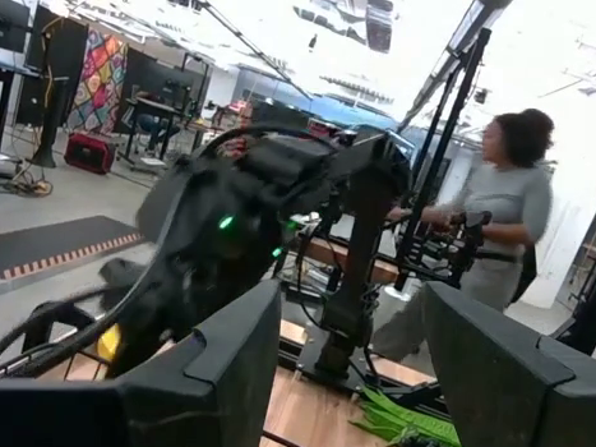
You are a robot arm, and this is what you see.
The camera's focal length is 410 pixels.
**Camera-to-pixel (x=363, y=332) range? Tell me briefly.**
Roughly 0.71 m.

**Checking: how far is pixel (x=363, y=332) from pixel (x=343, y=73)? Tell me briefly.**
Around 5.39 m, point to point.

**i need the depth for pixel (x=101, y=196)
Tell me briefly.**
4.49 m.

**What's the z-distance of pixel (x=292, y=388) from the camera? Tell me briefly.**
Looks like 0.69 m.

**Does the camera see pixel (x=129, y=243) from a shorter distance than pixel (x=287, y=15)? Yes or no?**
yes

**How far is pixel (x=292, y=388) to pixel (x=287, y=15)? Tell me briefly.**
5.85 m

